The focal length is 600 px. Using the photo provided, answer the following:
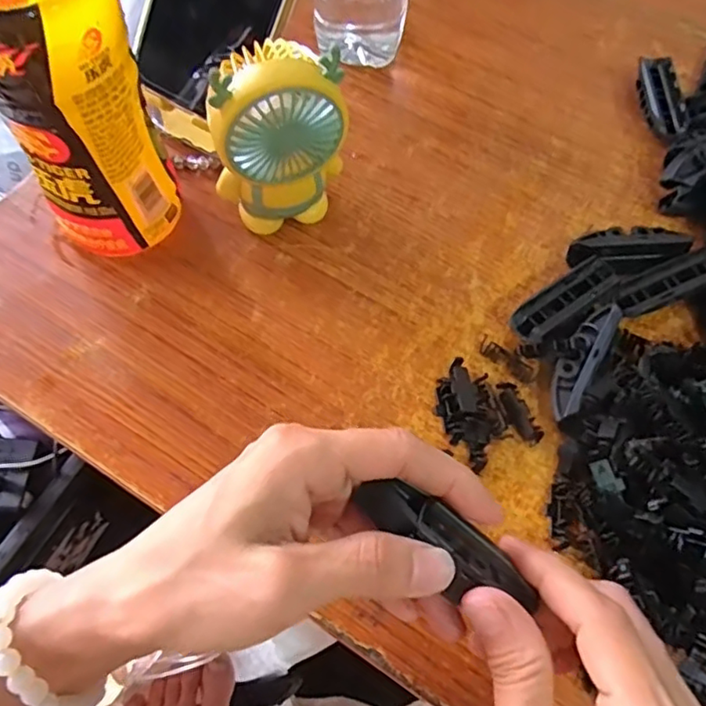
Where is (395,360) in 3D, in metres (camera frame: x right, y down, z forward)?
(0.023, 0.004, 0.329)

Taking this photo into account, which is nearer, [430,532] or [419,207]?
[430,532]

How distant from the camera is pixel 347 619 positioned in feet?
0.887

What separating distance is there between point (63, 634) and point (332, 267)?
0.758ft

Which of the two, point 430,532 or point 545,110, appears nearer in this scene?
point 430,532

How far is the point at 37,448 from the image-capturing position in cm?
57.8

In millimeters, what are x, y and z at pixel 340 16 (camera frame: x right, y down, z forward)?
(-9, -226, 405)

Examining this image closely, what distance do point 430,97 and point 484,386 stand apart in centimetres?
22.7

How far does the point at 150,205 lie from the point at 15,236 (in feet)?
0.301

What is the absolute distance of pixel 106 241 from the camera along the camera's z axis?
1.104ft

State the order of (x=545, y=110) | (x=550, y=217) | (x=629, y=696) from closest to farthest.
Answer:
(x=629, y=696)
(x=550, y=217)
(x=545, y=110)

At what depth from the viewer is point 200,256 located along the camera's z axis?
14.07 inches

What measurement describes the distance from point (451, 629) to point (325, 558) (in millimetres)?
68

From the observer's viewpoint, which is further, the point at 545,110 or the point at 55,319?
the point at 545,110

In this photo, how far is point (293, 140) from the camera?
29.8 cm

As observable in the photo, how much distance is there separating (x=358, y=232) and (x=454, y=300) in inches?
2.85

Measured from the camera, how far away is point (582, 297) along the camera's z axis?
334mm

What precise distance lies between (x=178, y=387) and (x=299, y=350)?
0.219 ft

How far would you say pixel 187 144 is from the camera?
390mm

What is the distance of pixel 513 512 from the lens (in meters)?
0.295

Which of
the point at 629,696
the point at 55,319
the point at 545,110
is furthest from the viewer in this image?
the point at 545,110

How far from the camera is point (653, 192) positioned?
1.280 feet

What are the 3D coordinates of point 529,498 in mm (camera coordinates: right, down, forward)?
(87, 72, 298)
